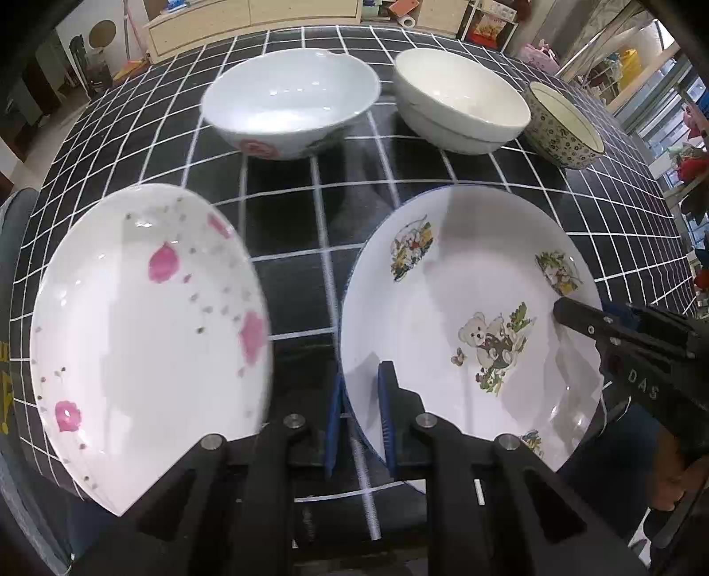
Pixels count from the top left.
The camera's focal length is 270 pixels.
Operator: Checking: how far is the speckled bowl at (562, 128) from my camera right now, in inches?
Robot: 6.1 in
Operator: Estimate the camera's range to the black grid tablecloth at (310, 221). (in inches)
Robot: 6.5 in
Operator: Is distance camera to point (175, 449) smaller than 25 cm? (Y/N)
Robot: Y
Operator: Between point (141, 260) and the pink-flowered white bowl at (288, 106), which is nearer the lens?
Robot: Point (141, 260)
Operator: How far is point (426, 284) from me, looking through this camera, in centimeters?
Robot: 15.6 cm
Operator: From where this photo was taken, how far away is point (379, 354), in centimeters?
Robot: 13.4 cm
